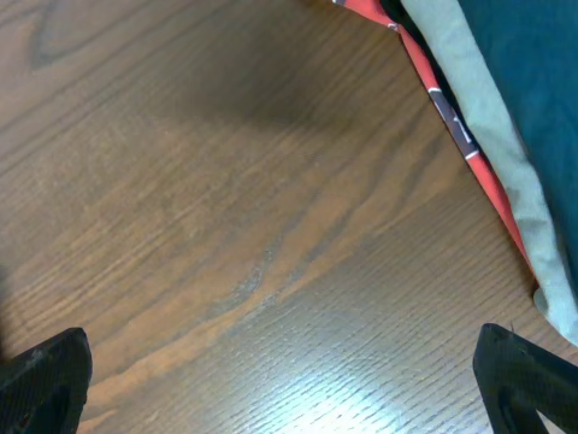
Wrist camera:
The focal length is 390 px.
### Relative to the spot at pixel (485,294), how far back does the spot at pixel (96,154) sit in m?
The spot at pixel (96,154) is more remote from the camera than the spot at pixel (485,294) by 0.040 m.

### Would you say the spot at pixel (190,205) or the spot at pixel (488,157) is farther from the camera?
Looking at the spot at pixel (190,205) and the spot at pixel (488,157), the one further back is the spot at pixel (190,205).

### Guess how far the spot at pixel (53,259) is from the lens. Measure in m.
The scene depth at the spot at pixel (53,259) is 0.283 m.

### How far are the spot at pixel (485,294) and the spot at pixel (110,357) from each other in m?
Straight-line distance, the spot at pixel (485,294) to the spot at pixel (110,357): 0.256 m.

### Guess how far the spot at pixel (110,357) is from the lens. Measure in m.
Relative to the camera, the spot at pixel (110,357) sits at a depth of 0.273 m.

